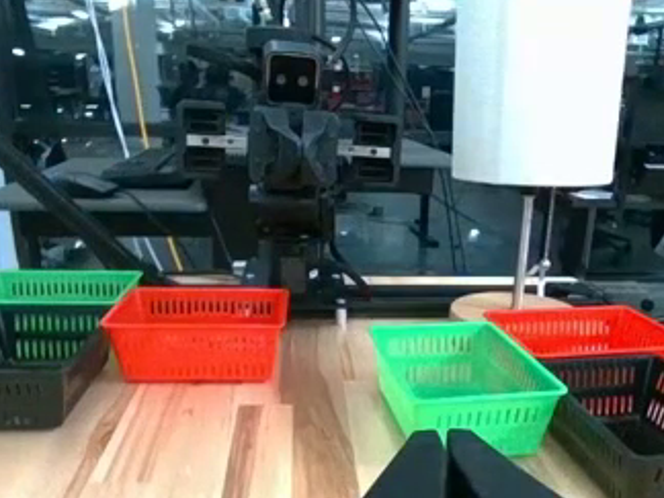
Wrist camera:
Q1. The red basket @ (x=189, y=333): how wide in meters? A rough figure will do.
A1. 0.14m.

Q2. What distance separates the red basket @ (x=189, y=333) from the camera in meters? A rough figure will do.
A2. 0.56m.

